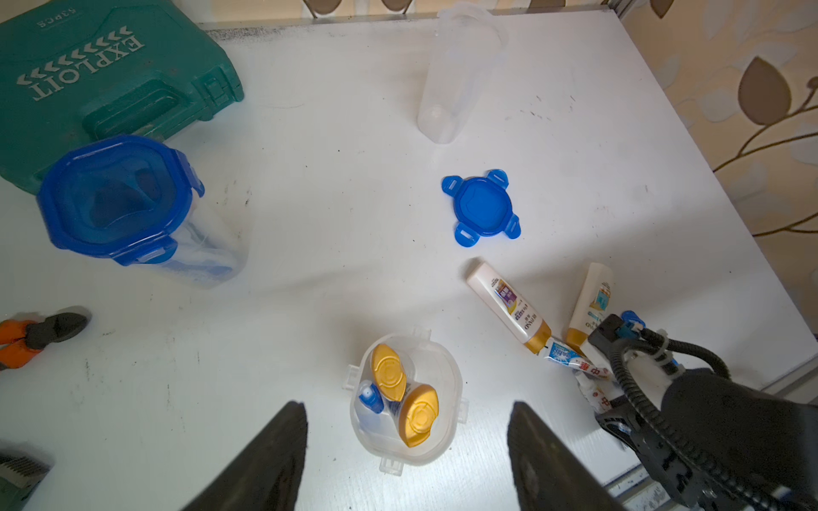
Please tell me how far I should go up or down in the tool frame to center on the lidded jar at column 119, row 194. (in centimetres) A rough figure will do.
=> Up: 3 centimetres.
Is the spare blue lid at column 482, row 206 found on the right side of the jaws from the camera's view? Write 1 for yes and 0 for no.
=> 1
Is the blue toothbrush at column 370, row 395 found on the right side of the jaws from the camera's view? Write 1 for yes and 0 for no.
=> 0
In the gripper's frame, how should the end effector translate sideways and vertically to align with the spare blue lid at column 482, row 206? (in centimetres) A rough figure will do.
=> Right: 11 centimetres / down: 4 centimetres.
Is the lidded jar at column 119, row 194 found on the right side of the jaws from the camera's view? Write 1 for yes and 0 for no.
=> 0
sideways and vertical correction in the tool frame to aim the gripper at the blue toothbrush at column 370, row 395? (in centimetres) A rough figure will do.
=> Left: 3 centimetres / down: 9 centimetres.
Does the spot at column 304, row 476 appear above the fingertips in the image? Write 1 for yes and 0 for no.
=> 0.
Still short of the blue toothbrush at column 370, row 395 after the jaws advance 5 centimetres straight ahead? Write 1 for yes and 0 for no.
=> 1
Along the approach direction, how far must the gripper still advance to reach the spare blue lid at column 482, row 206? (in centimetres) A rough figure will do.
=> Approximately 33 centimetres.
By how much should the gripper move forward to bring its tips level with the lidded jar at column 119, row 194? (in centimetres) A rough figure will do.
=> Approximately 15 centimetres.
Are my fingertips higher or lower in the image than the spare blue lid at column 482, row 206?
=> Lower.
